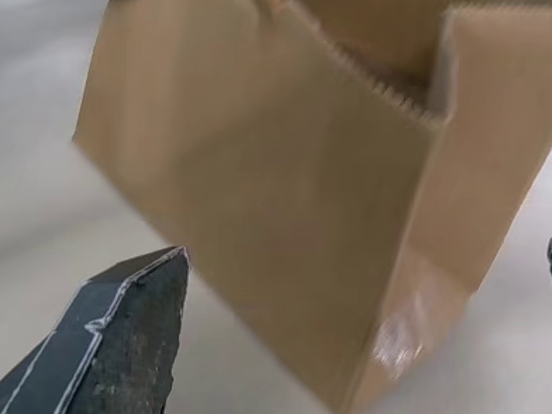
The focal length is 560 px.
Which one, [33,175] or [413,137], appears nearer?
[413,137]

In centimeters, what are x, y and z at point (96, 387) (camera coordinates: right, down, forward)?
(-2.1, 2.1, 6.6)

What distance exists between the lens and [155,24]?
221 mm

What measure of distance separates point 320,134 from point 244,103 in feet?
0.122

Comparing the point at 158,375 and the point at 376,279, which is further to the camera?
the point at 376,279

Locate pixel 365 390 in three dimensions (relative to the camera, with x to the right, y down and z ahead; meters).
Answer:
(0.032, 0.066, 0.199)

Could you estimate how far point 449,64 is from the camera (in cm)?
13.5

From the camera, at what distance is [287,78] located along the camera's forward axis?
0.553 feet

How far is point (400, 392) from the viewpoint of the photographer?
0.205 m

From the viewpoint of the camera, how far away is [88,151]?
0.281 meters

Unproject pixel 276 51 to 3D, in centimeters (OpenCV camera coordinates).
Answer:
(0.0, -4.8, 17.0)

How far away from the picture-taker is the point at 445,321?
0.222 metres

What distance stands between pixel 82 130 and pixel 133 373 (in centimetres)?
22.7

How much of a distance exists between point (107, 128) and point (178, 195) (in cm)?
5.7

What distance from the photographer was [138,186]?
256 mm

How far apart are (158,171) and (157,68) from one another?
4.3cm

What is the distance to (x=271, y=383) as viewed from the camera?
205 millimetres

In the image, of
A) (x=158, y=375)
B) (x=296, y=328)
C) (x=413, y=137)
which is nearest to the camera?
(x=158, y=375)

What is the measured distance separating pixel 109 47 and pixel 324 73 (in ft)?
0.439

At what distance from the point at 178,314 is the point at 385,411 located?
5.05 inches

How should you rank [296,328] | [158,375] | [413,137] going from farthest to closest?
1. [296,328]
2. [413,137]
3. [158,375]

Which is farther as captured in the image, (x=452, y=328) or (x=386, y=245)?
(x=452, y=328)

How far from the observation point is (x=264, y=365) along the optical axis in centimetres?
21.0
